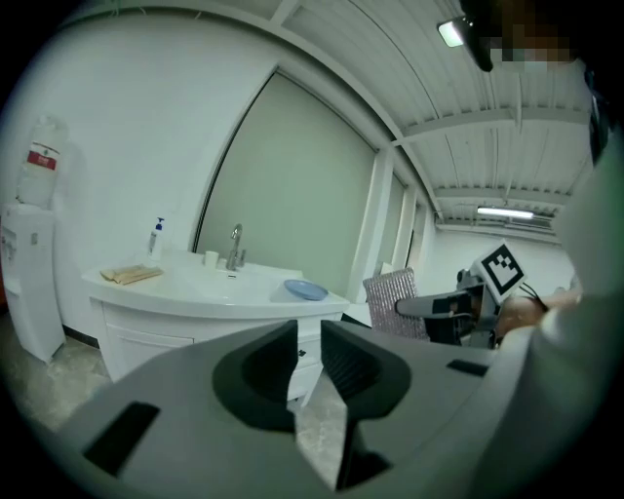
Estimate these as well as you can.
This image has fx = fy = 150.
Distance of the chrome tap @ (235, 249) from the lens, in m?
Answer:
0.753
Distance of the small white cup @ (212, 258) from the lens, in m?
Answer:
0.671
Distance of the surface at (359, 136) from the lens, in m?
Answer:
1.502
Distance of the surface at (240, 167) from the lens, in m?
Answer:
0.877
Distance of the surface at (205, 186) from the lens, in m?
Answer:
0.670
Distance of the surface at (193, 256) from the lens, in m?
Answer:
0.659
